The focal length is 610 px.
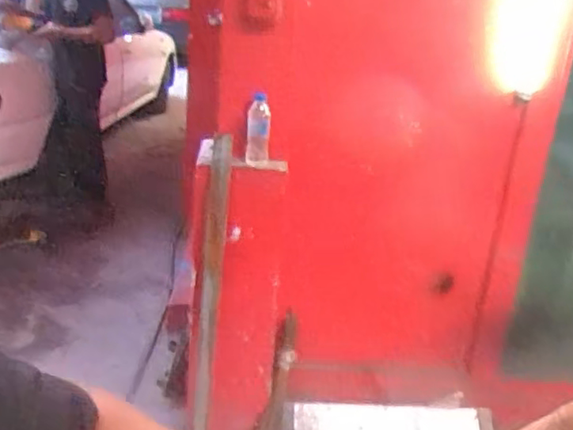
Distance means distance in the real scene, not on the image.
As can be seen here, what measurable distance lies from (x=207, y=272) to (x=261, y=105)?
1.518 feet

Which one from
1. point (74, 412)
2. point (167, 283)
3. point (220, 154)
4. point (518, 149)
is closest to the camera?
point (74, 412)

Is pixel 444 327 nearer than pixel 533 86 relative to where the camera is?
No

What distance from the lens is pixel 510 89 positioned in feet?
5.383

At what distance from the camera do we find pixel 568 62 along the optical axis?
1557 millimetres

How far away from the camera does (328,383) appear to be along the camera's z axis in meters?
1.874

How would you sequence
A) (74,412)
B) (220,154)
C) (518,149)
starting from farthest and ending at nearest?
(518,149), (220,154), (74,412)

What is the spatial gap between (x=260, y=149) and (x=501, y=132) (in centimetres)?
72.7

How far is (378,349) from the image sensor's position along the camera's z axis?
1.940 metres

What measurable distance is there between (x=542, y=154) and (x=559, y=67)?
0.871 feet

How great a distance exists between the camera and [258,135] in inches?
59.16

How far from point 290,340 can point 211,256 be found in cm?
37.1

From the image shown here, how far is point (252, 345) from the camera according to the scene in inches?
71.84

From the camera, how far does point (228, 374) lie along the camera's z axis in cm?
180.9

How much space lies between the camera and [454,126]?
1.793 meters

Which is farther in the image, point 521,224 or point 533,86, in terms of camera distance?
point 521,224

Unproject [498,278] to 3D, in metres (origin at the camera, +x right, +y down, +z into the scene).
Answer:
(0.653, 0.195, 1.882)

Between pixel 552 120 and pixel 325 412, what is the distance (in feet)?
3.367

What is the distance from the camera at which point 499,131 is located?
175.5 cm

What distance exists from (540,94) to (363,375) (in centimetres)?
96.6

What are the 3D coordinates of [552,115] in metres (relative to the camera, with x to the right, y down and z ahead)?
(0.723, -0.271, 1.641)

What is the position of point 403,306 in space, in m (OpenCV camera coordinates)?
(0.365, 0.284, 1.917)

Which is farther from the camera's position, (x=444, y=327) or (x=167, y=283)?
(x=167, y=283)
